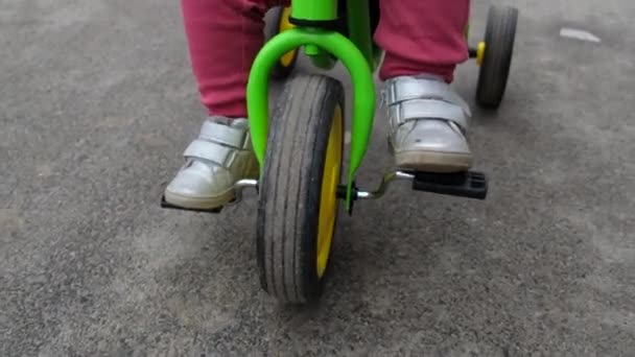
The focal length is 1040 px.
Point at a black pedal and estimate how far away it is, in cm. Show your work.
Position in the image: (452, 184)
Edge pixels: (413, 181), (487, 186)
Span in the image = √((487 − 413)² + (186 − 181)²) = 74 px
Physical span ≈ 6.8 cm
Depth = focal length × physical span / span in the image = 1040 × 6.8 / 74 = 95.6 cm
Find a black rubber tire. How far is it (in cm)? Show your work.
Position in the image: (296, 188)
Edge pixels: (283, 303), (308, 75)
Span in the image = √((308 − 283)² + (303 − 75)²) = 229 px
Physical span ≈ 19.2 cm
Depth = focal length × physical span / span in the image = 1040 × 19.2 / 229 = 87.2 cm
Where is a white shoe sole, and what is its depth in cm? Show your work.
Position in the image: (433, 161)
Edge pixels: (395, 160), (471, 163)
Span in the image = √((471 − 395)² + (163 − 160)²) = 76 px
Physical span ≈ 6.8 cm
Depth = focal length × physical span / span in the image = 1040 × 6.8 / 76 = 93.1 cm
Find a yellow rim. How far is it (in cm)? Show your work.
Position in the image: (330, 193)
Edge pixels: (320, 277), (338, 105)
Span in the image = √((338 − 320)² + (277 − 105)²) = 173 px
Physical span ≈ 15.8 cm
Depth = focal length × physical span / span in the image = 1040 × 15.8 / 173 = 95.0 cm
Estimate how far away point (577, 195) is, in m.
1.157
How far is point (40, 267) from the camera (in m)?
1.025
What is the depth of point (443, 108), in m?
0.963
